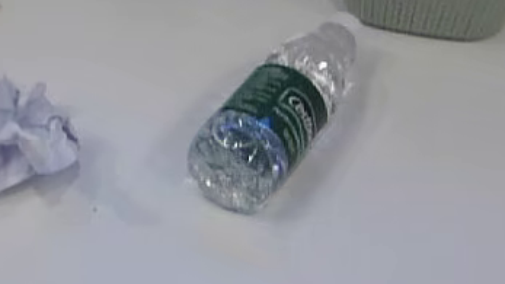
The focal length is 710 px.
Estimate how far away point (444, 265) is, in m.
0.42
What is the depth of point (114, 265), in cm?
43.1
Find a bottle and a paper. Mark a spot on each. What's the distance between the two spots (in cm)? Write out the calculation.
Bottle: pixel (248, 150), depth ~ 42.0 cm
Paper: pixel (26, 136), depth ~ 39.8 cm
Gap in the image plane ~ 12.6 cm
Depth gap = 42.0 - 39.8 = 2.2 cm
Straight-line distance = sqrt(gap in the image plane**2 + depth gap**2) = sqrt(12.6**2 + 2.2**2) = 12.8 cm
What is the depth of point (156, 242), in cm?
44.1
